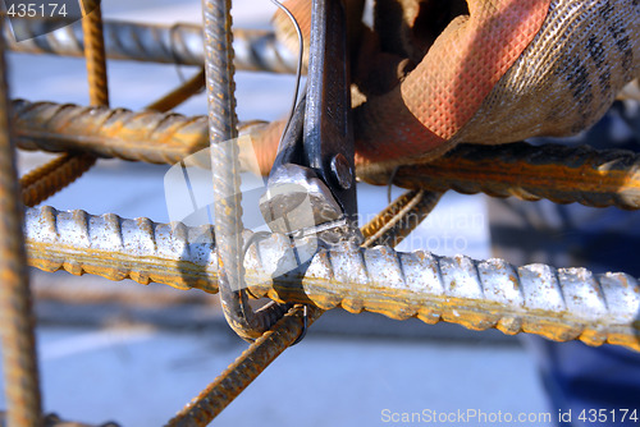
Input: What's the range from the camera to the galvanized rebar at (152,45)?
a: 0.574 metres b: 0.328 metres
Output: a
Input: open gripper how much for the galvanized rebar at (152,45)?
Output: 0.020 metres
